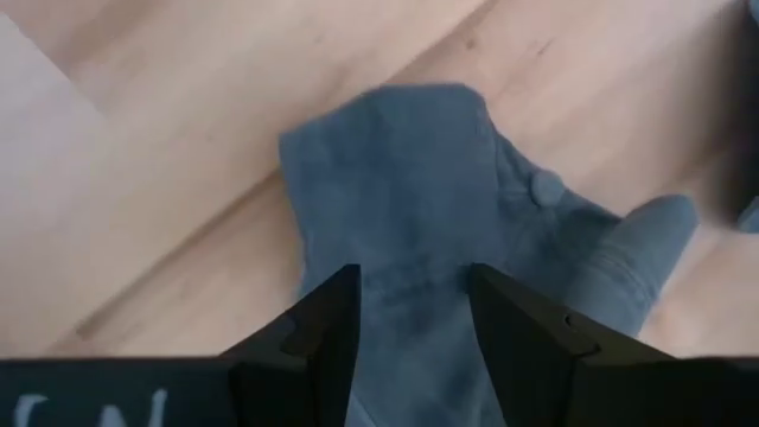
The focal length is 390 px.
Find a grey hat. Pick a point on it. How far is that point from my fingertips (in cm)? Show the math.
Where the fingertips would meet: pixel (418, 284), depth ≈ 11.0 cm
Grey hat: pixel (414, 214), depth ≈ 13.8 cm
Forward = object depth - fingertip depth = 13.8 - 11.0 = 2.8 cm
Right of the fingertips ≈ 0.1 cm
Down from the fingertips ≈ -2.0 cm
Straight-line distance = sqrt(forward^2 + right^2 + down^2) = sqrt(2.8^2 + 0.1^2 + (-2.0)^2) = 3.4 cm
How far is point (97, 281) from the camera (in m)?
0.138
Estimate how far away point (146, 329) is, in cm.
14.6
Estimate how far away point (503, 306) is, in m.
0.081
